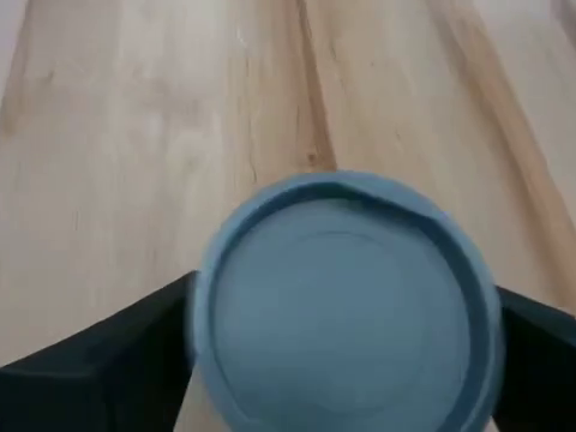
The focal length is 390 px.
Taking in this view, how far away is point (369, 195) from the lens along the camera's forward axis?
9.1 centimetres

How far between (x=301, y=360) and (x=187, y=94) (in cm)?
13.6

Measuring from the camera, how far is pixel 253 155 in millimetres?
163

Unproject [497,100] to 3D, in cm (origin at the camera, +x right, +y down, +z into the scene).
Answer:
(9.9, -5.5, 18.1)

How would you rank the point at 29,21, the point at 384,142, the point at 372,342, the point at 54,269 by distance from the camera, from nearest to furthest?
the point at 372,342
the point at 54,269
the point at 384,142
the point at 29,21

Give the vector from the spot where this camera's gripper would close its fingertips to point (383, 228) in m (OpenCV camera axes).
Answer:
(0.010, -0.016, -0.017)

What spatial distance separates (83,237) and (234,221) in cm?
8.5

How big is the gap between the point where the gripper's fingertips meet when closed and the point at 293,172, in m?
0.064

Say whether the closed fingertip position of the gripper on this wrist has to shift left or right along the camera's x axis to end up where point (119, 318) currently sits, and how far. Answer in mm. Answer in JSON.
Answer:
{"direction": "left", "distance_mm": 46}

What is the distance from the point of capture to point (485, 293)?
0.084 meters

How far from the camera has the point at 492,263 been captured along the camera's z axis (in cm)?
14.7

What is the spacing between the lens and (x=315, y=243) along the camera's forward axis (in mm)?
90

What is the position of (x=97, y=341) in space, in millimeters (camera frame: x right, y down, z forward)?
(-32, 21, 66)

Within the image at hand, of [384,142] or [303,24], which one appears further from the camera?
[303,24]

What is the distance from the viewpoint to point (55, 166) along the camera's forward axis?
15.7 cm

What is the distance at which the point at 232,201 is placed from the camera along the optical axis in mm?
153

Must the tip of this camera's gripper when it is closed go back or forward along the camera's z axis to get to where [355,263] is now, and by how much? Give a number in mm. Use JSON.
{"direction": "back", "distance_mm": 20}

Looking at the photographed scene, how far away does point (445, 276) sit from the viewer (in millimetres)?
87

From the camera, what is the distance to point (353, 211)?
93 millimetres

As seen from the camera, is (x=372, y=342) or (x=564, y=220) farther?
(x=564, y=220)

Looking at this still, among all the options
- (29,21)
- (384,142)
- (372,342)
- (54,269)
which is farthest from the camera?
(29,21)

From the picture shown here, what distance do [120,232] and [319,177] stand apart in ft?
0.293

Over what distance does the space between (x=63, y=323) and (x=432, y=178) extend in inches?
5.85

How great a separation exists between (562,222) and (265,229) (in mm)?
134

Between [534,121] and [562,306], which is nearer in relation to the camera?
[562,306]

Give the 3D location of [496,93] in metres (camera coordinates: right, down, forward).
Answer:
(0.099, -0.059, 0.183)

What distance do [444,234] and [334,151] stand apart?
0.084 meters
